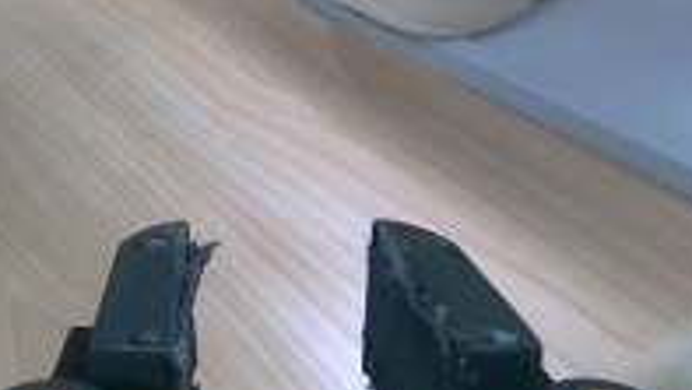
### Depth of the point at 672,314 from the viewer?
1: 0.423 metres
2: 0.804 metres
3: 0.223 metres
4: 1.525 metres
3

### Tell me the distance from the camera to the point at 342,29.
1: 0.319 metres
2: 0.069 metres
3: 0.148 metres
1

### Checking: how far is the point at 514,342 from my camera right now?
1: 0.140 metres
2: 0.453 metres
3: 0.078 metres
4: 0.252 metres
3

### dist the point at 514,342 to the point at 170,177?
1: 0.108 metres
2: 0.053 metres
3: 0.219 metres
3

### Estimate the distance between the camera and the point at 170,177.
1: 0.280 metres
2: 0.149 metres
1

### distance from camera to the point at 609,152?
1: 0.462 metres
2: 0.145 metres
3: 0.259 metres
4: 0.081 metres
3

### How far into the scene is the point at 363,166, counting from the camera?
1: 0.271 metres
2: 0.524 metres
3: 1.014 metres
1

